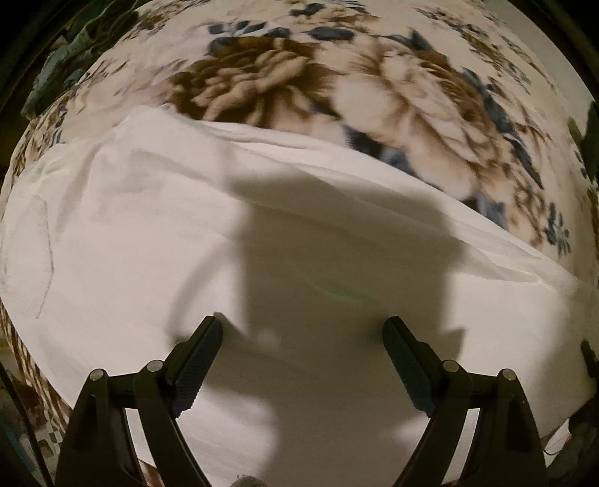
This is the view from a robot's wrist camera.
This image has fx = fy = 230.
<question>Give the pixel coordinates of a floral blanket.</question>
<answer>x=393, y=97</answer>
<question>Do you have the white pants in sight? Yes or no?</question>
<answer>yes</answer>
